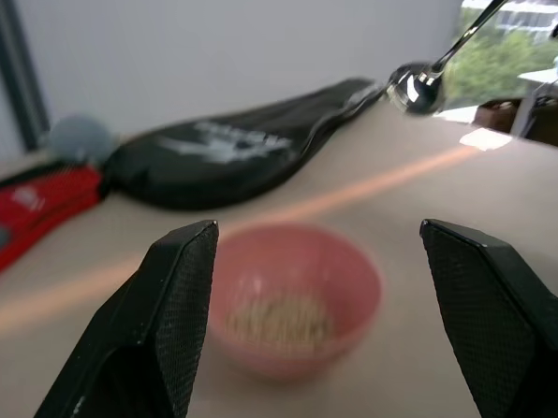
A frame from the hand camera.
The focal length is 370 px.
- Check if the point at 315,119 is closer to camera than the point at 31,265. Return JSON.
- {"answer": false}
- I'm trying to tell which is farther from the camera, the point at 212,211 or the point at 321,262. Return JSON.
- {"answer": "point at 212,211"}
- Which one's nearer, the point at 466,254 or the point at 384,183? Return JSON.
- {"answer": "point at 466,254"}
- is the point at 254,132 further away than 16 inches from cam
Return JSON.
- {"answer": true}
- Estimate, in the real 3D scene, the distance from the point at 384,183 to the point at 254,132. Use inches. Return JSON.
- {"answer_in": 8.2}
